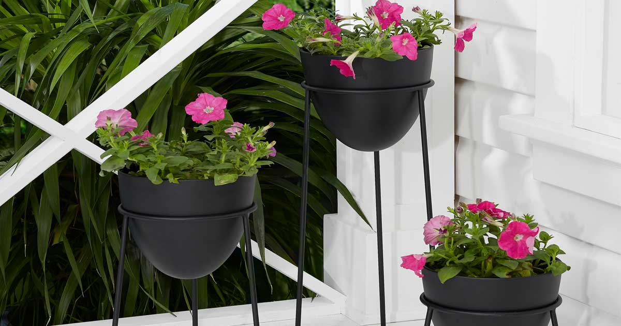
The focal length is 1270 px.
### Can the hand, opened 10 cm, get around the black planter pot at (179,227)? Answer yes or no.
No

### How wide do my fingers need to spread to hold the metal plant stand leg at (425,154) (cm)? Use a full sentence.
The estimated width of the metal plant stand leg at (425,154) is 1 cm.

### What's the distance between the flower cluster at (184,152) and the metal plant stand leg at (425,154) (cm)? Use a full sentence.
A straight line from the flower cluster at (184,152) to the metal plant stand leg at (425,154) would be 49 cm long.

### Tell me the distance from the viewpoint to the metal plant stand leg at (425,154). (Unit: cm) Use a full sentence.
Measured from the camera, the metal plant stand leg at (425,154) is 251 cm away.

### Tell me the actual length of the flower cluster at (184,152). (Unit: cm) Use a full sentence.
The longest visible dimension of the flower cluster at (184,152) is 32 cm.

